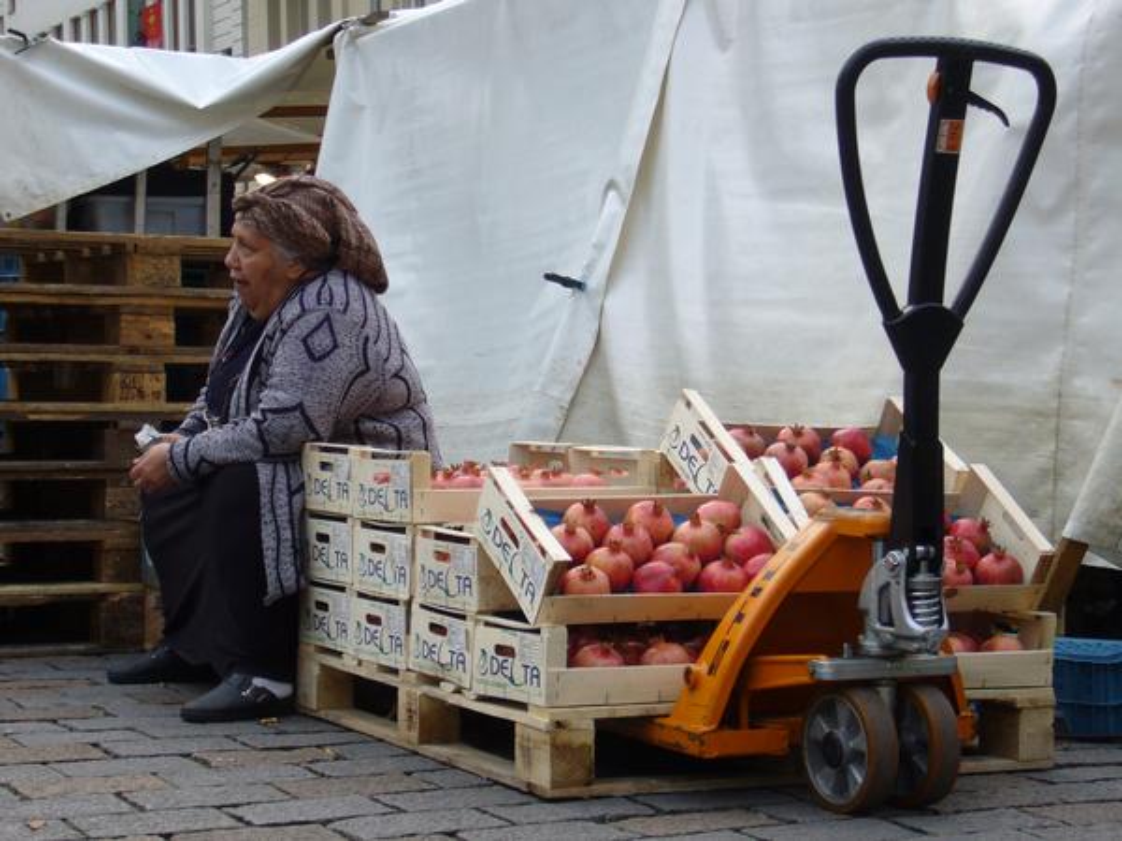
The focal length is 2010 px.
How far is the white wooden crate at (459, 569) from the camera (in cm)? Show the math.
Edge pixels: (413, 596), (513, 596)
Real size: about 26.7 cm
Size in the image = 513 - 413 = 100 px
Depth = focal length * real size / size in the image = 2010 * 26.7 / 100 = 536.7 cm
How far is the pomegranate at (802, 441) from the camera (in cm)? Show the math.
Edge pixels: (780, 428), (819, 458)
Real size: about 15.0 cm
Size in the image = sqrt((819 - 780)^2 + (458 - 428)^2) = 49 px
Depth = focal length * real size / size in the image = 2010 * 15.0 / 49 = 615.3 cm
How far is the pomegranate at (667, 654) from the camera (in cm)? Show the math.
Edge pixels: (641, 655), (694, 655)
Real size: about 13.4 cm
Size in the image = 694 - 641 = 53 px
Depth = focal length * real size / size in the image = 2010 * 13.4 / 53 = 508.2 cm
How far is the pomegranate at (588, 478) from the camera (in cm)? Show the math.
Edge pixels: (572, 481), (604, 481)
Real size: about 9.7 cm
Size in the image = 604 - 572 = 32 px
Depth = focal length * real size / size in the image = 2010 * 9.7 / 32 = 609.3 cm
